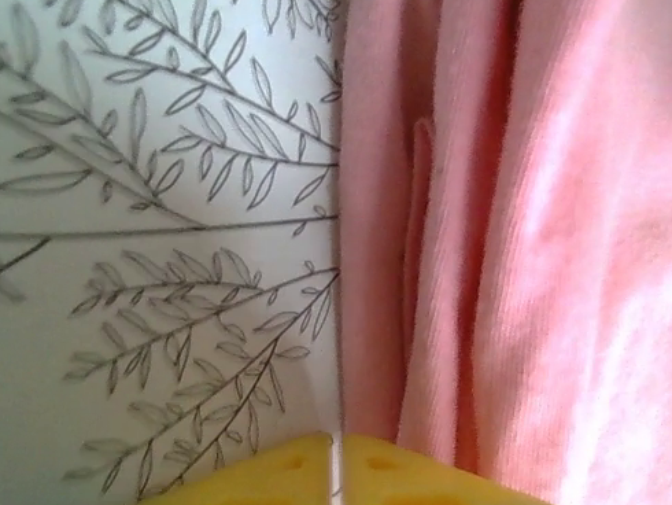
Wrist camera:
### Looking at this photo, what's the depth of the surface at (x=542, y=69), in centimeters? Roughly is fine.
About 7 centimeters.

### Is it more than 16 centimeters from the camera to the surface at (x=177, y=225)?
Nope.

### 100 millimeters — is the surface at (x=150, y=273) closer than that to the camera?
Yep.

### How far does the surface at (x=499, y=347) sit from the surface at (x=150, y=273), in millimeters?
About 50 millimeters.

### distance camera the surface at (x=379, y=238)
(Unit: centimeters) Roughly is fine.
About 9 centimeters.

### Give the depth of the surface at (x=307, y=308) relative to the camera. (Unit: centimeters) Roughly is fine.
About 9 centimeters.

